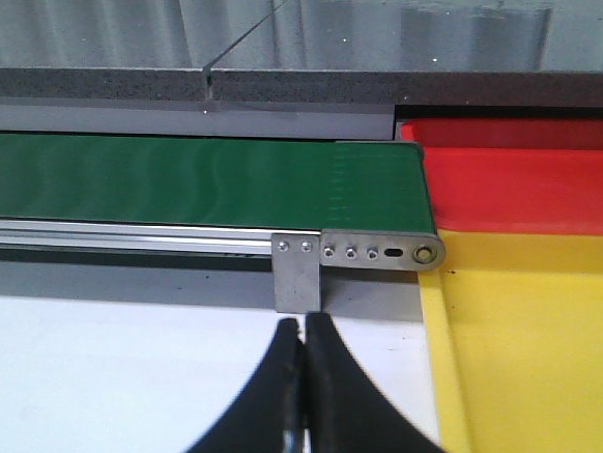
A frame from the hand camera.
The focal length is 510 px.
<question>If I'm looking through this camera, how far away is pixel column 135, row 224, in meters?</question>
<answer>0.352</answer>
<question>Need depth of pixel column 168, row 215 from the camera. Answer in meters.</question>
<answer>0.360</answer>
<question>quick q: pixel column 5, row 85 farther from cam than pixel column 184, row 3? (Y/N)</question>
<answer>N</answer>
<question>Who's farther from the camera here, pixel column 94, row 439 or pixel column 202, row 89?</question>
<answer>pixel column 202, row 89</answer>
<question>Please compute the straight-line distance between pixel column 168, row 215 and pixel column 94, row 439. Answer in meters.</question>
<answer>0.146</answer>
